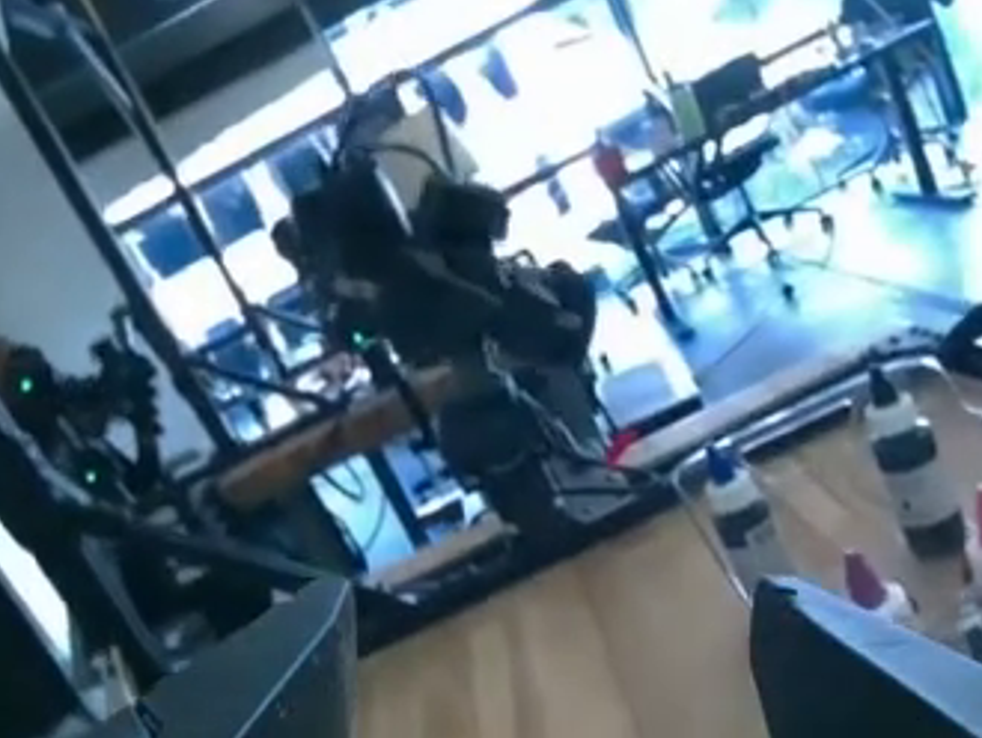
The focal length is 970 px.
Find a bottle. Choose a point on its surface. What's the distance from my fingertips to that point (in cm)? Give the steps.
Where the fingertips would meet: pixel (580, 634), depth ≈ 10.9 cm
Bottle: pixel (926, 513), depth ≈ 55.3 cm
Ahead = object depth − fingertip depth = 55.3 − 10.9 = 44.4 cm
Right of the fingertips ≈ 24.2 cm
Down from the fingertips ≈ 0.7 cm
Straight-line distance = √(ahead² + right² + down²) = √(44.4² + 24.2² + 0.7²) = 50.6 cm
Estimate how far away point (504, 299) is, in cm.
61.2
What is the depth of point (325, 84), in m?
4.426
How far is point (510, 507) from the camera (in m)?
0.818
